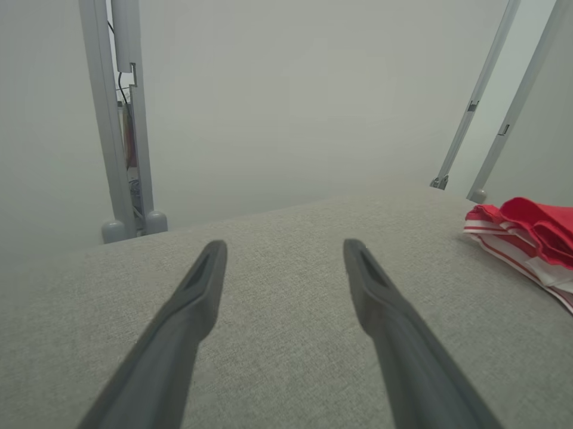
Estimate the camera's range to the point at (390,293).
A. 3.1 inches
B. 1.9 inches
A.

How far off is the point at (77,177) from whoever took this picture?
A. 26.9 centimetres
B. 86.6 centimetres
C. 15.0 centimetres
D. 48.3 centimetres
D.

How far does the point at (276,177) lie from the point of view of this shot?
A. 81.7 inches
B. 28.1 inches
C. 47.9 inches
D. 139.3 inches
B.

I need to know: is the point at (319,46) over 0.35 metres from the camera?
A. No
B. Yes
B.

